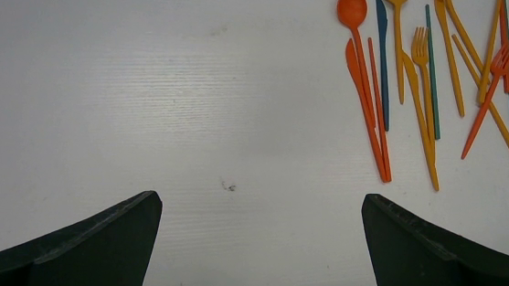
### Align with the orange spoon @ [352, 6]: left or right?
right

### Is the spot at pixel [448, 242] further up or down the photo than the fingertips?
down

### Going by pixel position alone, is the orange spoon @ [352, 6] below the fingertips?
no

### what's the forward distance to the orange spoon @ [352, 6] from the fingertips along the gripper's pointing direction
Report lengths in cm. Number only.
35.1

